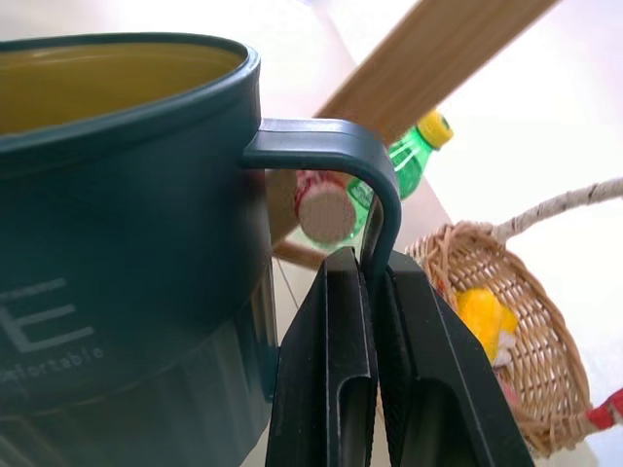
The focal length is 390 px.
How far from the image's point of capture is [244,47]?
0.302 feet

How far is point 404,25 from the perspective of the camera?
0.340 ft

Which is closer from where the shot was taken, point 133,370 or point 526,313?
point 133,370

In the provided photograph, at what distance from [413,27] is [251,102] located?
0.058 metres

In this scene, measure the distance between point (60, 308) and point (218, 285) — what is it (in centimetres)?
2.7

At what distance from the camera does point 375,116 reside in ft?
0.388

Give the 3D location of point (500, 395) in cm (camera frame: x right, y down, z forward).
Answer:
(3.0, 2.5, 5.9)

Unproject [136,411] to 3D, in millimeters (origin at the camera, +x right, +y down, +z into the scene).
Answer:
(-35, 37, 79)

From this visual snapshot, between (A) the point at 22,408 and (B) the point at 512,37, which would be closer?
(A) the point at 22,408

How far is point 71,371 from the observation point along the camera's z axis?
0.067m

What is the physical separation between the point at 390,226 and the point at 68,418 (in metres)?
0.072

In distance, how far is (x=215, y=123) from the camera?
0.064 m

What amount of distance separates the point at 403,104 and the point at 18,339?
10.7 centimetres

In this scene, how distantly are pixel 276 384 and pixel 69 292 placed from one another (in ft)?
0.117

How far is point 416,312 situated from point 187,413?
0.190ft

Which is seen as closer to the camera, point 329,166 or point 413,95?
point 329,166

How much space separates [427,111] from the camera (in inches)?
4.53

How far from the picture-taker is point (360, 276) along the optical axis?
80 millimetres

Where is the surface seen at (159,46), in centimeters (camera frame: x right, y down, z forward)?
(-4.1, -5.2, 10.6)

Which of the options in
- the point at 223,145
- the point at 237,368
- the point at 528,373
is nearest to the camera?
the point at 223,145

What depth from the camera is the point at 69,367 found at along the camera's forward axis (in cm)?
6.6

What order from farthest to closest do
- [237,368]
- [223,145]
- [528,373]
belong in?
[528,373] → [237,368] → [223,145]

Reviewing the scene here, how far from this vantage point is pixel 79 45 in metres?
0.108
